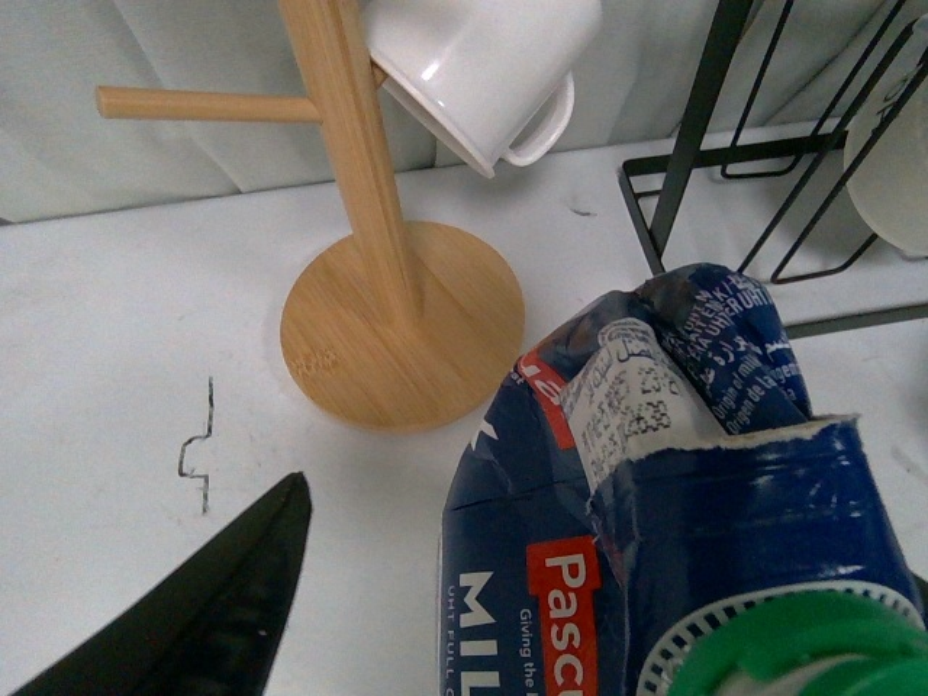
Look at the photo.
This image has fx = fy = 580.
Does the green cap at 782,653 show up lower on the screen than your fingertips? Yes
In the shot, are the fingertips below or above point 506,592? Above
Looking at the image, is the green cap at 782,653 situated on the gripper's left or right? Right
